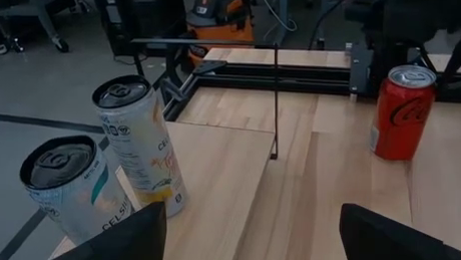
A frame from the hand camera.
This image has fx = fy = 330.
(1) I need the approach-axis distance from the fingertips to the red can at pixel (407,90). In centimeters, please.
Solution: Estimated 30.5 centimeters.
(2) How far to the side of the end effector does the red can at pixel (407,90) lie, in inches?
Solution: Maybe 7.9 inches to the right.
